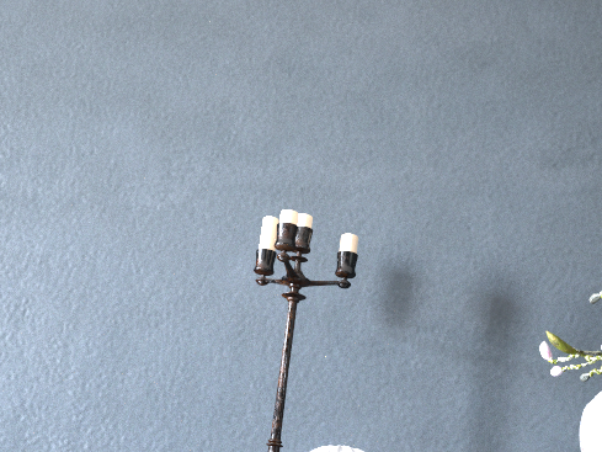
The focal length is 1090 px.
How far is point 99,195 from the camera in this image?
66.9 inches

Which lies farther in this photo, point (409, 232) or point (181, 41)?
point (181, 41)

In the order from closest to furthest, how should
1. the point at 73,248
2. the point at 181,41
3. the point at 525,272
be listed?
the point at 525,272 → the point at 73,248 → the point at 181,41

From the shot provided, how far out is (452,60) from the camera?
1.69 meters

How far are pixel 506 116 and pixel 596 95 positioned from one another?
13 centimetres

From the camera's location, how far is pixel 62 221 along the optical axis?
1.69 meters

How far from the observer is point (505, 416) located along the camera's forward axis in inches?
58.4

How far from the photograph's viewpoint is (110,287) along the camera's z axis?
1640 mm

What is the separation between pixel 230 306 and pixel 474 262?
359 mm

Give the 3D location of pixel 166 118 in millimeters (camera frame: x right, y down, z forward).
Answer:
(-212, -169, 1732)

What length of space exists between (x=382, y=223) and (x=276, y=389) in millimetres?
291

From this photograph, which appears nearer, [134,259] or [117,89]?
[134,259]

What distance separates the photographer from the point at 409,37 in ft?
5.65

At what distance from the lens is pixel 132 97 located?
1756 mm

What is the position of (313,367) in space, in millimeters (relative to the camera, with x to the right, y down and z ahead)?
(17, 202, 1549)

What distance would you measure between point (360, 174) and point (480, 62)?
26cm

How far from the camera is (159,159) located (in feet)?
5.60

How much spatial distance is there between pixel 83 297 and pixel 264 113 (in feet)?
1.30

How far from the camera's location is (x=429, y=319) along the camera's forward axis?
1549mm

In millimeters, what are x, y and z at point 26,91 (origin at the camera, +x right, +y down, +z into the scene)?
(-450, -219, 1789)

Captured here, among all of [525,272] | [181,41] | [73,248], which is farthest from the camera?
[181,41]

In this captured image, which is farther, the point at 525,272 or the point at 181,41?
the point at 181,41

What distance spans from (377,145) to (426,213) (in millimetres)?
134
